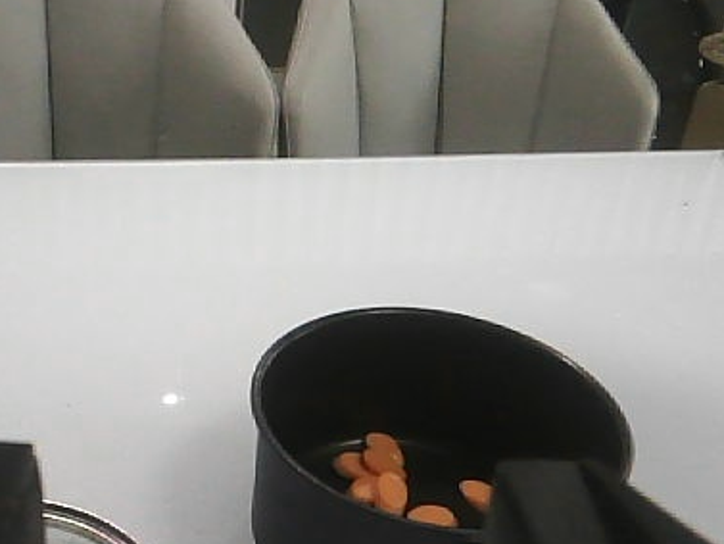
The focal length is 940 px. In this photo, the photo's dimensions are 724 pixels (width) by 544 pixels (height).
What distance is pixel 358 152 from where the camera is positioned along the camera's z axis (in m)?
1.22

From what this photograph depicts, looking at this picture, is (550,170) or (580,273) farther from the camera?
(550,170)

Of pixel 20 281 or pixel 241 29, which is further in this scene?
pixel 241 29

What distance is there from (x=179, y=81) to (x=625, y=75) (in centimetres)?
54.6

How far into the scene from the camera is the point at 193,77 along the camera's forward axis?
1.08 m

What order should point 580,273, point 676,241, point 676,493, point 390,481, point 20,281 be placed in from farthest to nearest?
1. point 676,241
2. point 580,273
3. point 20,281
4. point 676,493
5. point 390,481

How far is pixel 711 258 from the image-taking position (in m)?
0.82

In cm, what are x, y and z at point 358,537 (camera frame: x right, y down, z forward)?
(-0.2, 10.5, 37.1)

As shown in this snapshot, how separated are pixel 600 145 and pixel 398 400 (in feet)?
2.61

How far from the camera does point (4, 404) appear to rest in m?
0.53

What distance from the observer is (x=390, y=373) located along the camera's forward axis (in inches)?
20.12

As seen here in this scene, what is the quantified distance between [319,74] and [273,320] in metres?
0.54

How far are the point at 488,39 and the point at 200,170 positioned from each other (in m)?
0.53

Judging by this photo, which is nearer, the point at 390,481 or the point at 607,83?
the point at 390,481

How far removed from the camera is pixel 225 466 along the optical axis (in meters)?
0.50

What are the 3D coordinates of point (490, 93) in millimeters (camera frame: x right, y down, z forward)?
(166, -232, 1258)

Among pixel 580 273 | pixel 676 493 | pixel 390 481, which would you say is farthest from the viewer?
pixel 580 273

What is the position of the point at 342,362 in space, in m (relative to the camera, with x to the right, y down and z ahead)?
(-0.010, 0.048, 0.499)

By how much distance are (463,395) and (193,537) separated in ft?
0.53

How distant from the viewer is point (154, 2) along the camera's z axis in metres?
1.08

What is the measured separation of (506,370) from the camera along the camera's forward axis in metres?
0.49

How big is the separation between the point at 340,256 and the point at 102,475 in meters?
0.31

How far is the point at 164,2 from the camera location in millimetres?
1085
